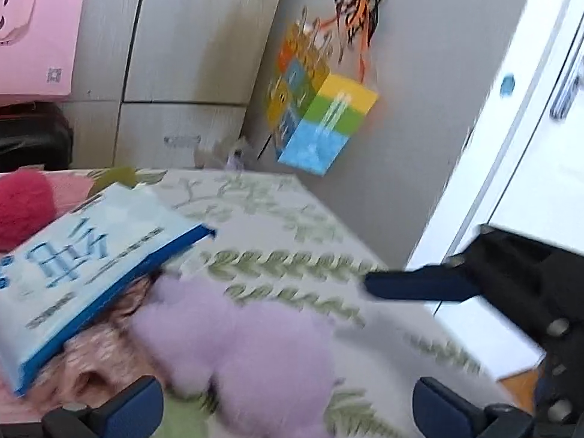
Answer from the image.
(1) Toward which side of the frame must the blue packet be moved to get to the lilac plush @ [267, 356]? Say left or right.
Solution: right
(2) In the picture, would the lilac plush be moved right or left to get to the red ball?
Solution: left
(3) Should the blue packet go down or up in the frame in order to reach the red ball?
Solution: up
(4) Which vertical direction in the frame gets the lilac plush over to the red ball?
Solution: up
